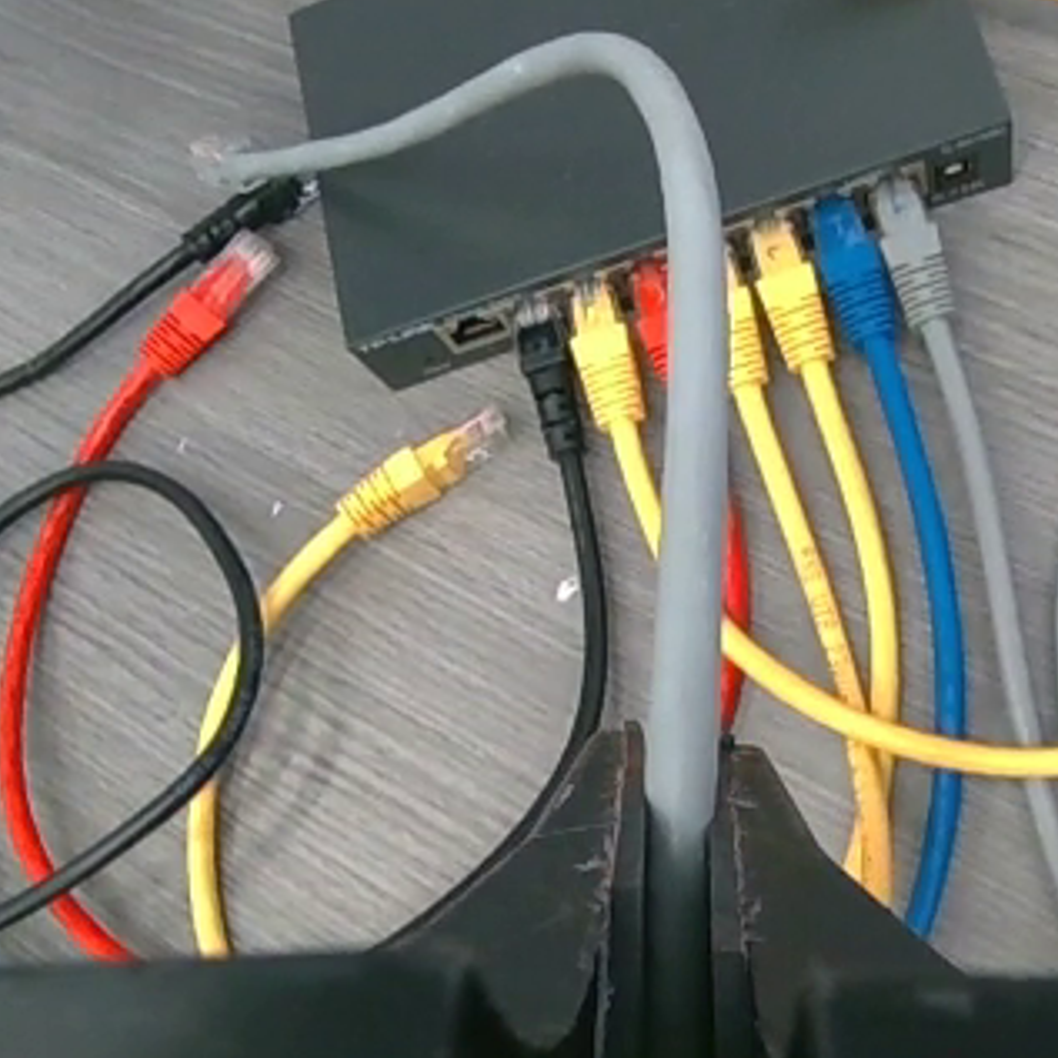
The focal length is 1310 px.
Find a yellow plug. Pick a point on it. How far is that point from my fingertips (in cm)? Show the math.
Where the fingertips would meet: pixel (688, 777), depth ≈ 14.9 cm
Yellow plug: pixel (422, 472), depth ≈ 30.3 cm
Forward = object depth - fingertip depth = 30.3 - 14.9 = 15.4 cm
Right of the fingertips ≈ -6.5 cm
Down from the fingertips ≈ -5.2 cm
Total distance = √(forward² + right² + down²) = √(15.4² + (-6.5)² + (-5.2)²) = 17.5 cm
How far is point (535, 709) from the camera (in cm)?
29.6
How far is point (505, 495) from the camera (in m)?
0.311
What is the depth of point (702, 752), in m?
0.120
